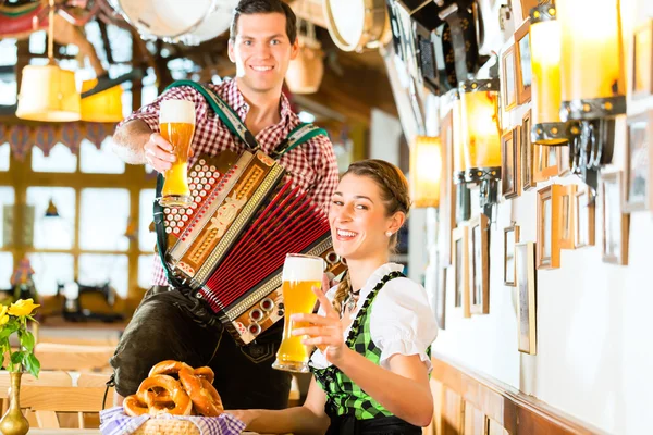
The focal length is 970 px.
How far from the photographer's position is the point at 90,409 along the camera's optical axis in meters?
2.99

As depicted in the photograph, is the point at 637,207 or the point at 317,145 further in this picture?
the point at 317,145

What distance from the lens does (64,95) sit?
5215 mm

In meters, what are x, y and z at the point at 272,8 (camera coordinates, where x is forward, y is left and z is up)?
(2.89, 0.16, 0.62)

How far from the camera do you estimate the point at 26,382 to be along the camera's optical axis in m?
3.12

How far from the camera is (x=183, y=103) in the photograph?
7.55ft

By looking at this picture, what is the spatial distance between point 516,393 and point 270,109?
1121 mm

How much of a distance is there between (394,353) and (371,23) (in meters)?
2.45

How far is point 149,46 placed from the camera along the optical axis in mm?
12977

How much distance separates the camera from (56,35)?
9.44 metres

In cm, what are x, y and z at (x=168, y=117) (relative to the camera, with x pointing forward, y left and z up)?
(231, 38, 24)

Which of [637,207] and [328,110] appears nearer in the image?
[637,207]

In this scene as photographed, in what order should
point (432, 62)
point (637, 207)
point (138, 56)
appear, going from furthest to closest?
1. point (138, 56)
2. point (432, 62)
3. point (637, 207)

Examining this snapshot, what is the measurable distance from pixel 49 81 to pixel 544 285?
11.6ft

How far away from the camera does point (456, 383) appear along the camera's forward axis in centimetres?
361

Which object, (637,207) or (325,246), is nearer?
(637,207)

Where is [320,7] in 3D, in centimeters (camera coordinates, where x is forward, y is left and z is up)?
(641, 4, 139)

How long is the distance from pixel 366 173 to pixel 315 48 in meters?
5.96

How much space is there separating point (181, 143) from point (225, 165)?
1.34 feet

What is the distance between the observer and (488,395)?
2.92 m

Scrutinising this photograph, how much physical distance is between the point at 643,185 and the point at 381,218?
868 millimetres

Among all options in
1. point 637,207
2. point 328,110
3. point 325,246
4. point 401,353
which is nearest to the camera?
point 637,207

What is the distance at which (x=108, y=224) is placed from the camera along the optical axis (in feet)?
57.5
